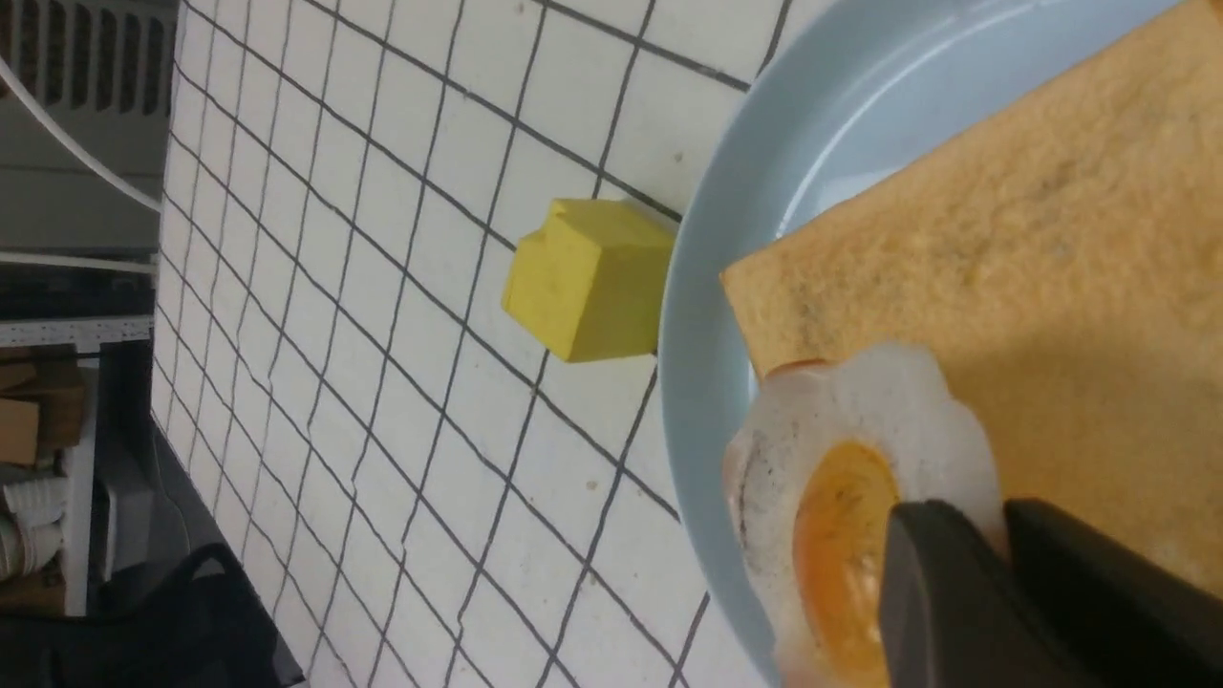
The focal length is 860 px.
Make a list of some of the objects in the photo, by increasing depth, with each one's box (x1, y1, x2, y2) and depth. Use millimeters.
- bread slice: [722, 0, 1223, 596], 160 mm
- light blue plate: [659, 0, 1174, 684], 201 mm
- yellow block: [503, 200, 674, 362], 233 mm

